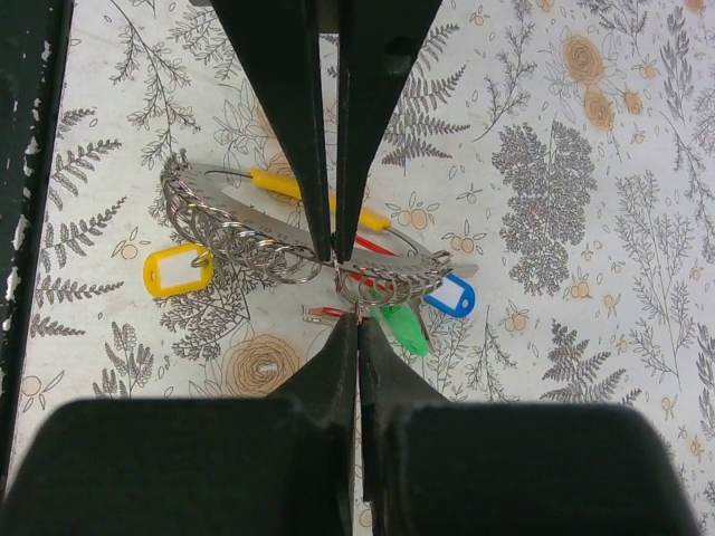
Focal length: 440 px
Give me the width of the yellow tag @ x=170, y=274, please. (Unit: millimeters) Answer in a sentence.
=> In reality, the yellow tag @ x=170, y=274 is 23 mm wide.
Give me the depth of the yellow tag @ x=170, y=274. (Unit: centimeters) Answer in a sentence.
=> From the viewpoint of this photo, the yellow tag @ x=170, y=274 is 20.8 cm away.
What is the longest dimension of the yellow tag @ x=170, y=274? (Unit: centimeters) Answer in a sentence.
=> The longest side of the yellow tag @ x=170, y=274 is approximately 3.3 cm.
